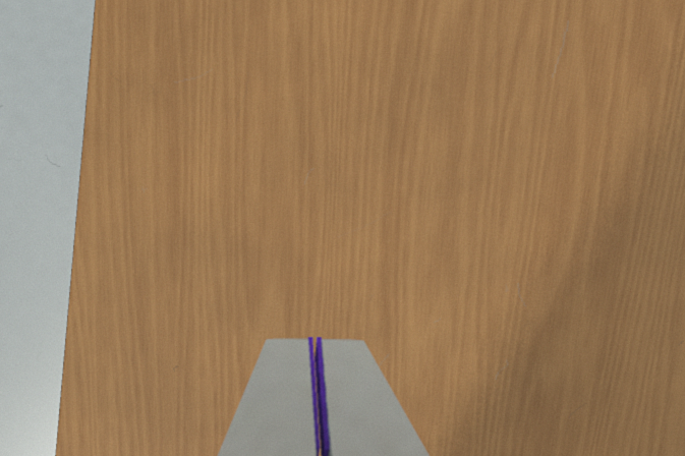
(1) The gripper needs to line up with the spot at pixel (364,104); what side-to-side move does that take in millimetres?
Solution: 26 mm to the right.
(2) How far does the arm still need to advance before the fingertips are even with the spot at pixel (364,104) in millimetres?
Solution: 126 mm.
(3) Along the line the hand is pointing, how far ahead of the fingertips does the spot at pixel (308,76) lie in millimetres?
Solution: 133 mm.
